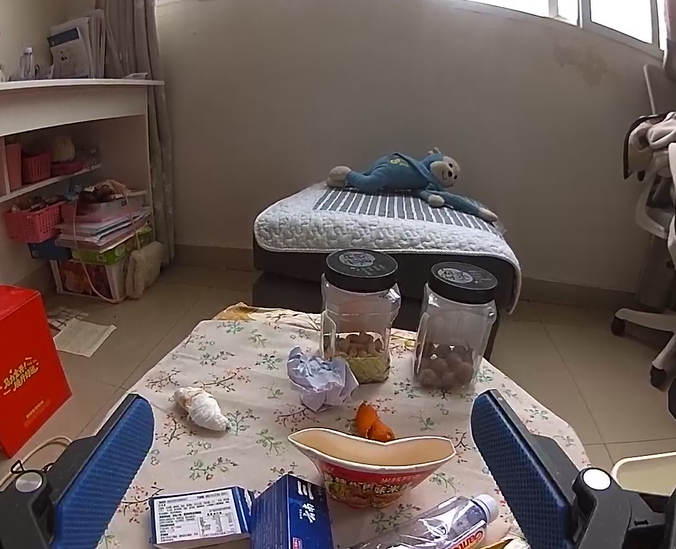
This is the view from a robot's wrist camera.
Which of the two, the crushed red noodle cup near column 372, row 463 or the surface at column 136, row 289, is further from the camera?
surface at column 136, row 289
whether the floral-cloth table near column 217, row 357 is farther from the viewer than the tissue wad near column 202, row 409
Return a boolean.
true
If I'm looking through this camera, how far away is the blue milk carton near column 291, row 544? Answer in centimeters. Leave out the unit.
23.4
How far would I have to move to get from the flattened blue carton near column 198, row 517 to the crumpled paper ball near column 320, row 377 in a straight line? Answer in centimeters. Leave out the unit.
21.6
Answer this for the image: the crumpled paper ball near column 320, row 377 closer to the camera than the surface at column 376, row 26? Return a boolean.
true
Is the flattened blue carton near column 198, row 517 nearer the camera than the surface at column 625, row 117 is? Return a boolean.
true
